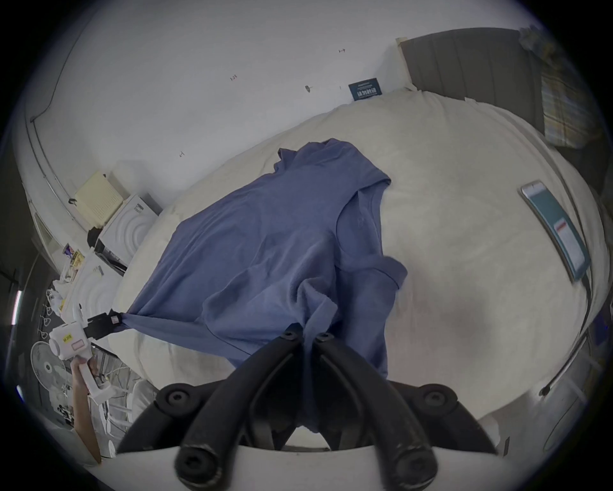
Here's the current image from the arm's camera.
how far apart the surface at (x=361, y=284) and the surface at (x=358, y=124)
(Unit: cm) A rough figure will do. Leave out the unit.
52
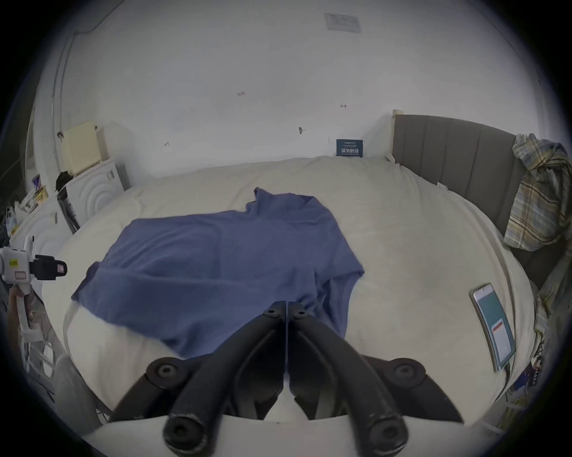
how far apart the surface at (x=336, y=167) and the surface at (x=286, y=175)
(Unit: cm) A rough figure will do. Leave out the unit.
24
